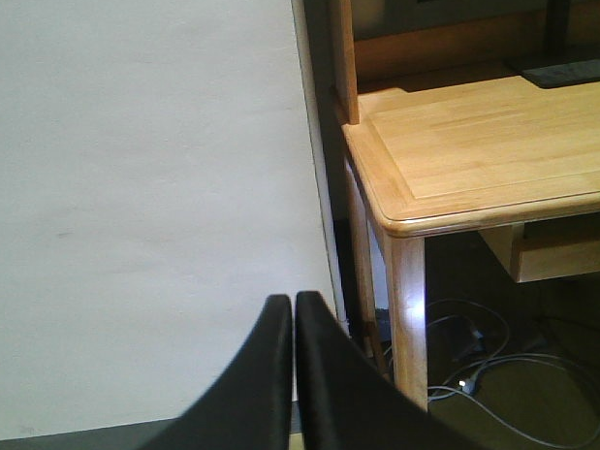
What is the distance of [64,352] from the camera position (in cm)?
100.3

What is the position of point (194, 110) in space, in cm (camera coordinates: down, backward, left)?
(-17.9, -74.1, 16.5)

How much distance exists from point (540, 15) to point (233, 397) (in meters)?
1.021

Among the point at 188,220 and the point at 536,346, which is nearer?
the point at 188,220

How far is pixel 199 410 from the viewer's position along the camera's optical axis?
71 mm

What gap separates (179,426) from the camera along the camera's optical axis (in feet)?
0.219

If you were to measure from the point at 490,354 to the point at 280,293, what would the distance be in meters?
0.681

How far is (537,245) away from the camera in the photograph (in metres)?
0.559

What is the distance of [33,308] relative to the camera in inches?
36.90

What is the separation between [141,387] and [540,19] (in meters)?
1.095

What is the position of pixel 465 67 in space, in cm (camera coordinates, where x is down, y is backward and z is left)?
(-30.2, -92.3, -31.7)

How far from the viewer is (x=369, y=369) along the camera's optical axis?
84mm

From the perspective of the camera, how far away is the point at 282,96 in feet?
2.414

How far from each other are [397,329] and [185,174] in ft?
1.381

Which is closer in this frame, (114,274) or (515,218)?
(515,218)

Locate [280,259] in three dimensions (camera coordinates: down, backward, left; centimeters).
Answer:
(6.5, -90.1, 3.6)

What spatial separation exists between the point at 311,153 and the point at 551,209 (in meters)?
0.384

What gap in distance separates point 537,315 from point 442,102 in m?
0.865

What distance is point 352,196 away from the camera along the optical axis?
99.1 cm

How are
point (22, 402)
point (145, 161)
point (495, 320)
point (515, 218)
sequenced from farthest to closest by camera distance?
point (495, 320)
point (22, 402)
point (145, 161)
point (515, 218)

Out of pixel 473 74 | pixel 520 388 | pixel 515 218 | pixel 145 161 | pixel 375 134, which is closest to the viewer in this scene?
pixel 515 218

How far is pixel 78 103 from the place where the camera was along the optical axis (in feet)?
2.379

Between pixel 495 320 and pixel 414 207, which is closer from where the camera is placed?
pixel 414 207
